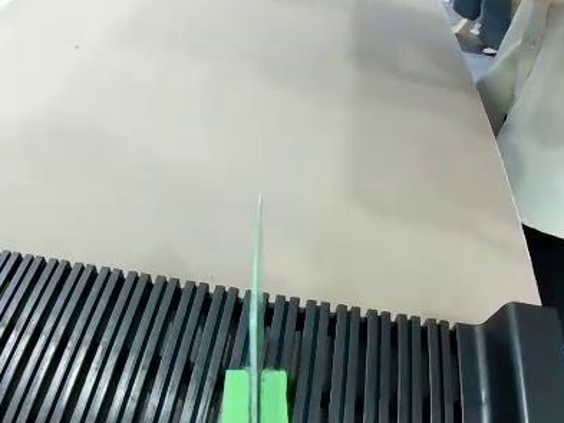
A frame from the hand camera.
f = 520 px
Depth of the spot at (309, 258) from the viewer, in cm? -> Approximately 30.8 cm
Depth of the spot at (124, 126) from the viewer, in cm? -> Approximately 39.4 cm
Depth of the black slotted rack at (5, 366) from the viewer, in cm? -> Approximately 21.8 cm
Depth of the spot at (127, 192) from the viewer, in cm? -> Approximately 33.9 cm
Depth of the spot at (467, 52) from the viewer, in cm? -> Approximately 261.1 cm
Depth of the spot at (355, 10) from the viewer, in cm? -> Approximately 60.5 cm
